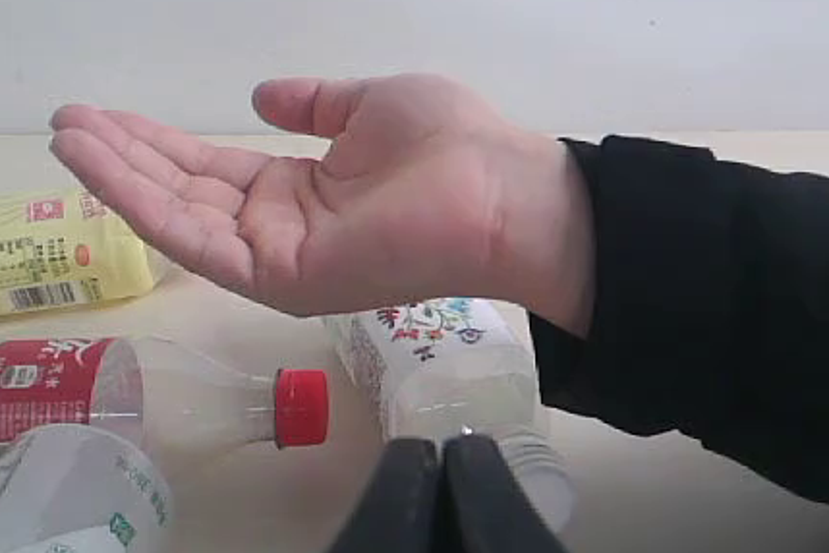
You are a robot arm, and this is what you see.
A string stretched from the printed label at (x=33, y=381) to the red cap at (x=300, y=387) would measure 96 millimeters.
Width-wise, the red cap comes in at 19 millimeters.
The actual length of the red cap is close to 28 millimeters.
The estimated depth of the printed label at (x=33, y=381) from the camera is 350 millimeters.
